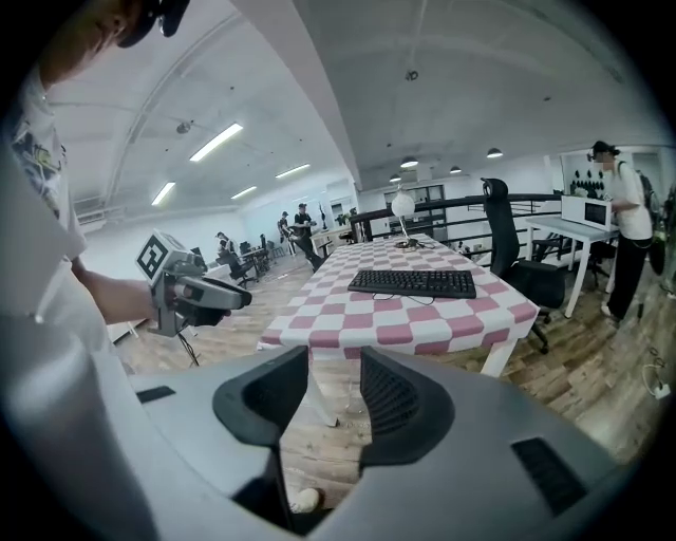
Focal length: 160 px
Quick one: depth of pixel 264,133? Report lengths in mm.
About 3174 millimeters
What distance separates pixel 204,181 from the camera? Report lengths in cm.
About 402.5 centimeters
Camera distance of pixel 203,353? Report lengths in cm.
About 151.2 centimeters
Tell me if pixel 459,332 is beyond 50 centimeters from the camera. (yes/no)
No
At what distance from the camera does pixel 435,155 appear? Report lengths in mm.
About 5663 millimeters
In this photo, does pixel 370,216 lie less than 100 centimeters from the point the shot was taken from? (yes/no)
No
